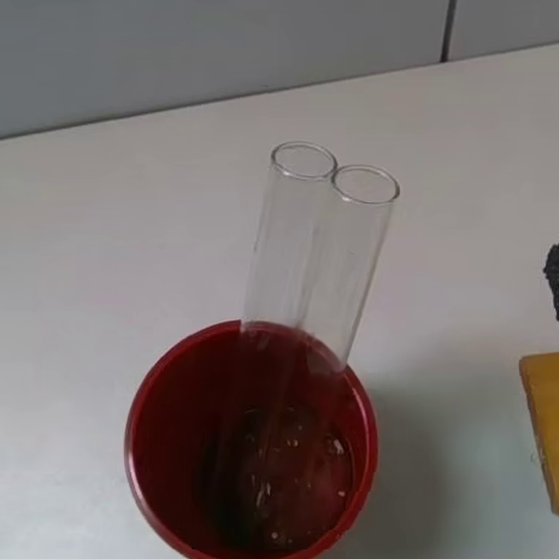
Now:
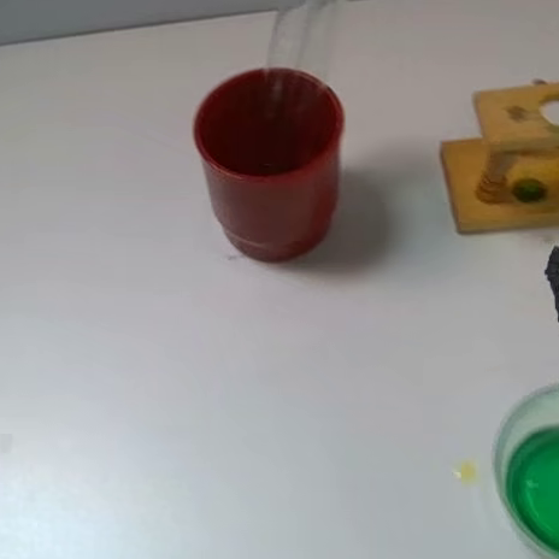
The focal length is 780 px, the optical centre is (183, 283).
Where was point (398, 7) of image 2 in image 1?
[441, 80]
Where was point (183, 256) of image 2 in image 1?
[143, 543]
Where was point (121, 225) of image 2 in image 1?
[51, 485]
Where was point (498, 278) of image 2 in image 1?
out of view
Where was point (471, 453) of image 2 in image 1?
out of view
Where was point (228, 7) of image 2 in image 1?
[190, 100]
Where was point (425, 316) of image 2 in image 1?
out of view
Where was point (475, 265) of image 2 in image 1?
out of view
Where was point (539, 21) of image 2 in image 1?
out of view
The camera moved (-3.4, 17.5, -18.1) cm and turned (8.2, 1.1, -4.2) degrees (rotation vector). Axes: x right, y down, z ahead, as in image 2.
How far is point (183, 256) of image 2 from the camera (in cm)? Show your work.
Same point in image 1: (143, 543)
Lens distortion: small
Corrected for the turn = (143, 543) rotated by (-8.2, -1.1, 4.2) degrees = (101, 670)
Parallax in y = 670 - 256 = 414 px
Pixels from centre = 670 - 283 = 387 px
Depth = (focal length * move down - pixels from centre * move ahead) / parallax = (780 * 17.5 - 387 * (-18.1)) / 414 = (13650 - (-7004.7)) / 414 = 20654.7 / 414 = 49.9 cm
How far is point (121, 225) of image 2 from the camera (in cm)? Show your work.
Same point in image 1: (51, 485)
Lens distortion: small
Corrected for the turn = (51, 485) rotated by (-8.2, -1.1, 4.2) degrees = (9, 599)
Parallax in y = 599 - 225 = 374 px
Pixels from centre = 599 - 283 = 316 px
Depth = (focal length * move down - pixels from centre * move ahead) / parallax = (780 * 17.5 - 316 * (-18.1)) / 374 = (13650 - (-5719.6)) / 374 = 19369.6 / 374 = 51.8 cm
